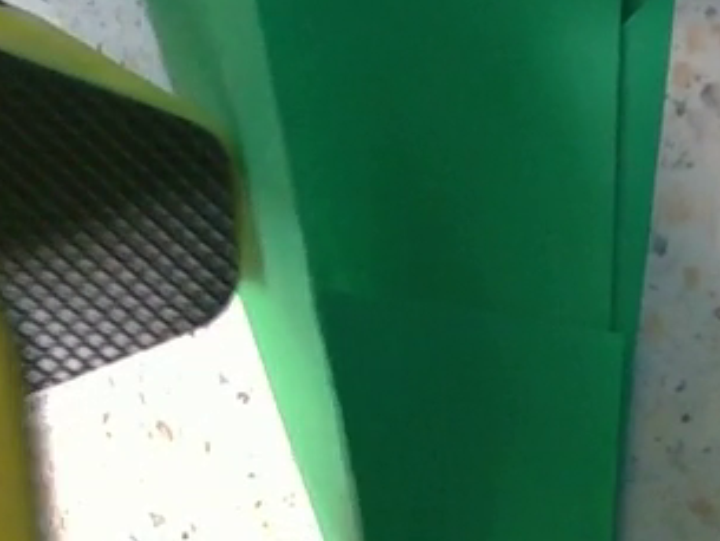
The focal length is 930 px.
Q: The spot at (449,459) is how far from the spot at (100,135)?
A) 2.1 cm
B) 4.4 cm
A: B
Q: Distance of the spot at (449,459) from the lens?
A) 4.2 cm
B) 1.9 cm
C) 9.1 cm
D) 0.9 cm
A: C
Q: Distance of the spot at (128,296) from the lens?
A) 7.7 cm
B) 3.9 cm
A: A
